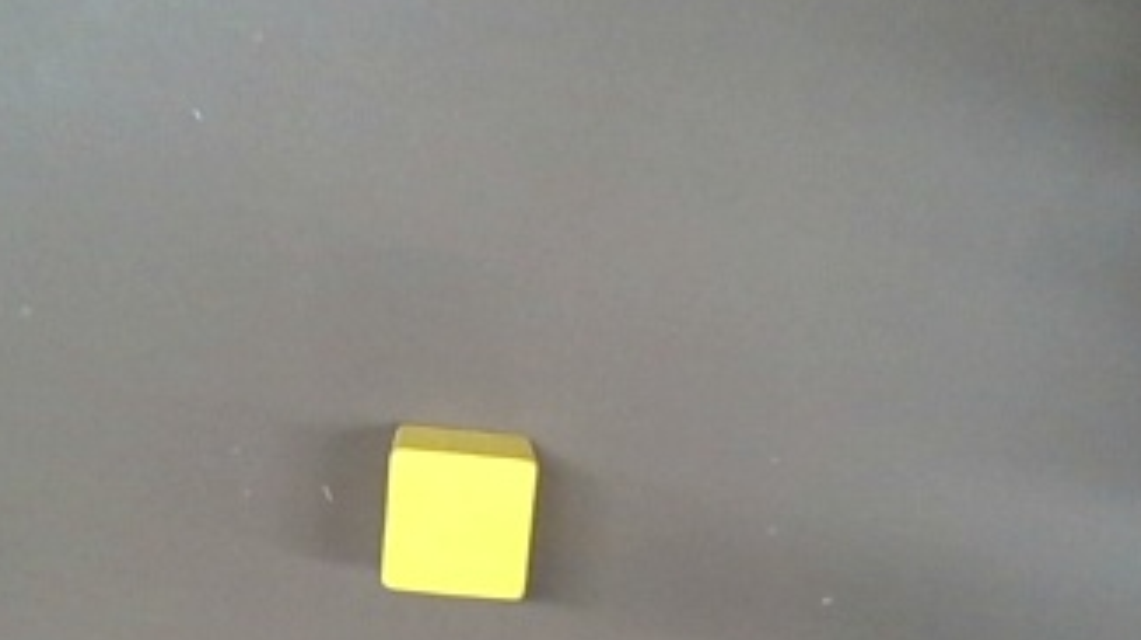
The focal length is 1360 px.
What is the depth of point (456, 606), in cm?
51.7
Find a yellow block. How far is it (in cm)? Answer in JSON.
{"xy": [463, 487], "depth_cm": 45.4}
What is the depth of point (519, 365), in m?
0.494
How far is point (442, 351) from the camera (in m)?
0.494
